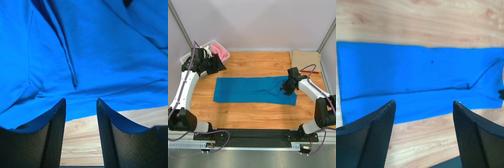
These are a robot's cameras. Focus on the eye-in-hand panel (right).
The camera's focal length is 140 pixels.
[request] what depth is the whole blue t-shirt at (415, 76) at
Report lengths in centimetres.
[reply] It's roughly 40.2 centimetres from the lens.
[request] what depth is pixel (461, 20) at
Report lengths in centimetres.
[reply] It's roughly 45.3 centimetres from the lens.
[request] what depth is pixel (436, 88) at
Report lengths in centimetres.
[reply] It's roughly 43.8 centimetres from the lens.
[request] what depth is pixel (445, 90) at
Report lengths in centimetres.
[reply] It's roughly 45.2 centimetres from the lens.
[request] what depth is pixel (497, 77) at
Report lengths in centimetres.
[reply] It's roughly 56.4 centimetres from the lens.
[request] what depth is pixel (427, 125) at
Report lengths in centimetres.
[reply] It's roughly 44.7 centimetres from the lens.
